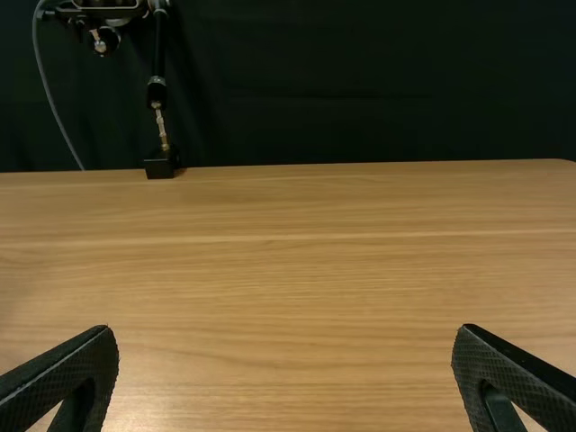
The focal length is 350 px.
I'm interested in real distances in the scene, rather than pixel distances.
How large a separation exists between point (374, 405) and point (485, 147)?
0.626 meters

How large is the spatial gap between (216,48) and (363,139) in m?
0.327

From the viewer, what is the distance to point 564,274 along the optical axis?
346mm

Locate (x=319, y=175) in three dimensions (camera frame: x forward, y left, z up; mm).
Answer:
(579, -61, 71)

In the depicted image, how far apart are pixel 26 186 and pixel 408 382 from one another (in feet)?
2.103

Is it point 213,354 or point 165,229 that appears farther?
point 165,229

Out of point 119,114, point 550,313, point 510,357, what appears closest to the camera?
point 510,357

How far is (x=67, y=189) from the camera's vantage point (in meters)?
0.564

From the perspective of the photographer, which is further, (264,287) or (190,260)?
(190,260)

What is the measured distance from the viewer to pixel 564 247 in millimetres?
385

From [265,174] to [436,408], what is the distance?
430 mm

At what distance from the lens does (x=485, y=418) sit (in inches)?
3.11

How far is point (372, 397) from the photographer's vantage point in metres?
0.243

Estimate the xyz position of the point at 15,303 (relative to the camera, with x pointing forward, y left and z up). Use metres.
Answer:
(0.338, 0.261, -0.084)

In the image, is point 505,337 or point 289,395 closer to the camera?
point 289,395

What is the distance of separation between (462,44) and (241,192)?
1.535 ft

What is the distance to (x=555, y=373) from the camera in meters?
0.064

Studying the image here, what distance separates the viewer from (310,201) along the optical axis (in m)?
0.500

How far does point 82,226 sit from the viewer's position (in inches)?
18.16

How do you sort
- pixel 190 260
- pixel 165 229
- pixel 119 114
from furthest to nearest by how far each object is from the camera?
pixel 119 114
pixel 165 229
pixel 190 260

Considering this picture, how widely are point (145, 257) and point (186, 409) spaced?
20.1 cm

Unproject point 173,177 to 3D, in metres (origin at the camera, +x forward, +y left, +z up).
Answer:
(0.589, 0.184, 0.068)

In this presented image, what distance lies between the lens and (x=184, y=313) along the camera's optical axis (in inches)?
12.58
